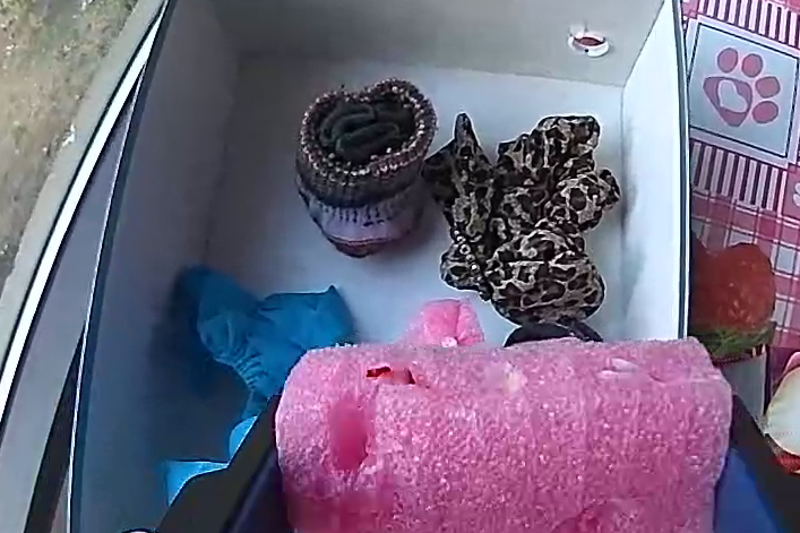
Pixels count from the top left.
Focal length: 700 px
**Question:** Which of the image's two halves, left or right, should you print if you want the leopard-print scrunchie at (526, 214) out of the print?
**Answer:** left

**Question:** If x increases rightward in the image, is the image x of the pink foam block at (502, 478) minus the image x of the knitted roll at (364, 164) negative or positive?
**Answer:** positive

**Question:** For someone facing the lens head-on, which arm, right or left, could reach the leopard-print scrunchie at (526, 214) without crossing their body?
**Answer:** left

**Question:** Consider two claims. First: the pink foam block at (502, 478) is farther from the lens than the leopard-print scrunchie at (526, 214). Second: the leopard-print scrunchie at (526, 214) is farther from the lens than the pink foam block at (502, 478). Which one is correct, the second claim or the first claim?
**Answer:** the second claim

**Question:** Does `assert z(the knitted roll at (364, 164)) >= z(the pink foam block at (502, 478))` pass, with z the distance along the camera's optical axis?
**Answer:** yes

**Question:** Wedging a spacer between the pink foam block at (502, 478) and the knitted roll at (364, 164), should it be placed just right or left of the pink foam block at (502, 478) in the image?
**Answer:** left

